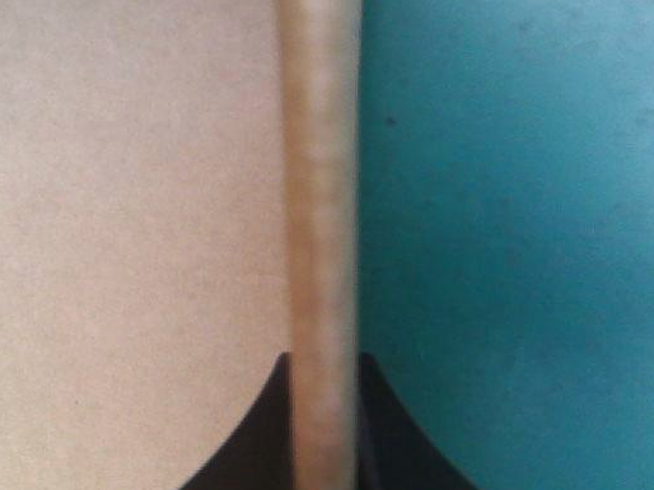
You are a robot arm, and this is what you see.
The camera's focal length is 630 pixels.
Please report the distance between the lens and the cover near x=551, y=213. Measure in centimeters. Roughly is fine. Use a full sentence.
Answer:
The range from the camera to the cover near x=551, y=213 is 14 cm.
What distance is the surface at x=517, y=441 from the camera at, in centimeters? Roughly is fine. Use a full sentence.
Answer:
In this image, the depth of the surface at x=517, y=441 is roughly 15 cm.
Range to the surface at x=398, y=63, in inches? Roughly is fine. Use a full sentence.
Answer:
The z-distance from the camera to the surface at x=398, y=63 is 5 in.
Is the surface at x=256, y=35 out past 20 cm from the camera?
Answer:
No.
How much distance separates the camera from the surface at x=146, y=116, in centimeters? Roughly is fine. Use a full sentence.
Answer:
From the lens, the surface at x=146, y=116 is about 15 cm away.
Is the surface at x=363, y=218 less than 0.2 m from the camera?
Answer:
Yes.
